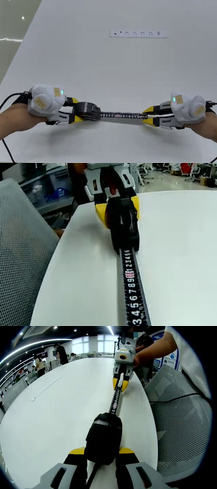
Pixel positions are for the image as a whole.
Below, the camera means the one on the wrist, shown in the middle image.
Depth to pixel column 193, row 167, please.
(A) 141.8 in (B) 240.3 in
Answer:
A
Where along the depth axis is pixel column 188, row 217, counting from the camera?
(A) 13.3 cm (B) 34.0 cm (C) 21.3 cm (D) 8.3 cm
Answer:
B
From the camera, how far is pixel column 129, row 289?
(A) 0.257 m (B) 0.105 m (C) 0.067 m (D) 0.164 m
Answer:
D
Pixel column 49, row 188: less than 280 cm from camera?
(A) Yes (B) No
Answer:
A
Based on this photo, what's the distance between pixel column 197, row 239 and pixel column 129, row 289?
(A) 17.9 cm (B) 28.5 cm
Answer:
A
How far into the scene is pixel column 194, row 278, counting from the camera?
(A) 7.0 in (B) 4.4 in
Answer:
A
